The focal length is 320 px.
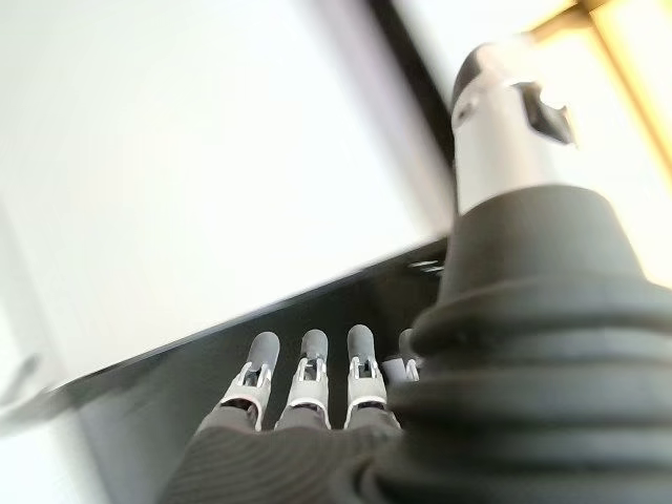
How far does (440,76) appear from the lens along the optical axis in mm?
211

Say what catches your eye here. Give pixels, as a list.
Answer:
- dark panel (209,357)
